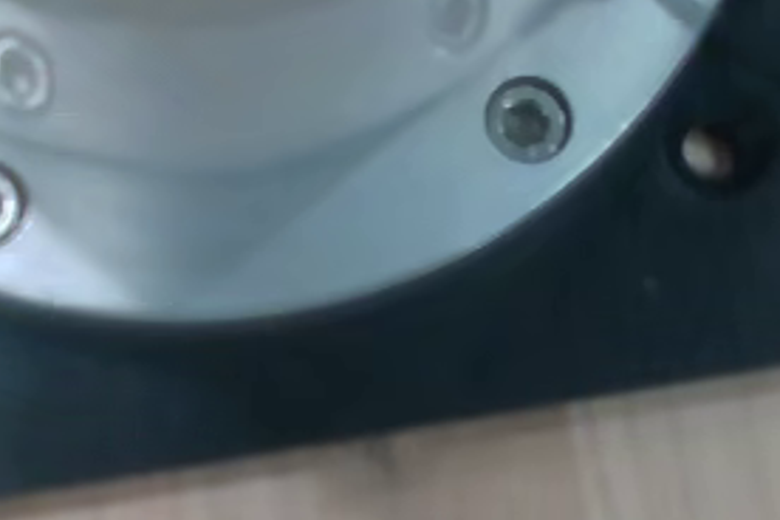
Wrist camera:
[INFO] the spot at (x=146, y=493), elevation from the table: 0.0 cm.
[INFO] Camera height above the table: 18.1 cm.
